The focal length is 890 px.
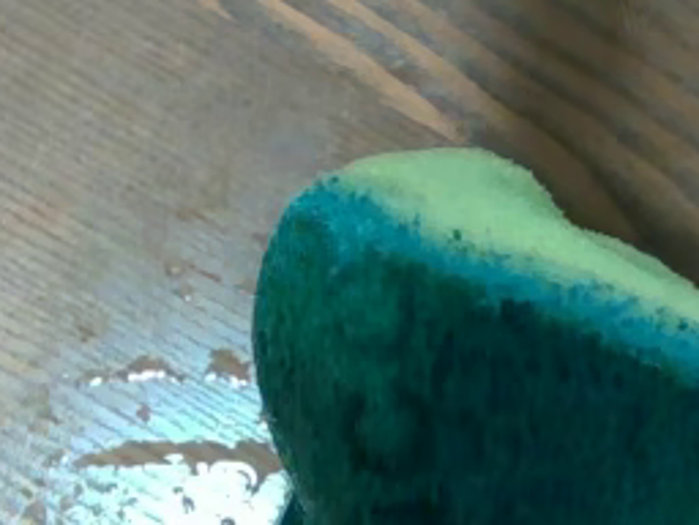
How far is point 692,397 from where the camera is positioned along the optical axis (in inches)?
2.57

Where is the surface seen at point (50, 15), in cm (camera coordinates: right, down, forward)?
(-8.5, -7.0, 27.3)

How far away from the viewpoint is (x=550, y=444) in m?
0.065

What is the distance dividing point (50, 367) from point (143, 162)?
67 millimetres

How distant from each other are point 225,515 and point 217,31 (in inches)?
5.66

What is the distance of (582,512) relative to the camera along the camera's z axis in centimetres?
6.6

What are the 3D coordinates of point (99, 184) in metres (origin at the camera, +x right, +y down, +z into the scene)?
(-0.072, -0.022, 0.273)

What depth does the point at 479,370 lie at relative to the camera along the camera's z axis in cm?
6.5

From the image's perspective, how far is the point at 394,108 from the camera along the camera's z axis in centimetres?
26.8

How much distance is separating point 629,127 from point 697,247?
42 millimetres

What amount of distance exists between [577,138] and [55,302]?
163 mm

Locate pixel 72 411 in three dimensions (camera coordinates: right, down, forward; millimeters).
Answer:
(-83, 45, 274)

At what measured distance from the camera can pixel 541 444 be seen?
0.065 m

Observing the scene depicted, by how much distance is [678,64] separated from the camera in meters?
0.263

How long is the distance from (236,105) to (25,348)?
0.314 ft

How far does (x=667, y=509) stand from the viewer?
67 millimetres

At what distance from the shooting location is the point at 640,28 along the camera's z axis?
0.263m
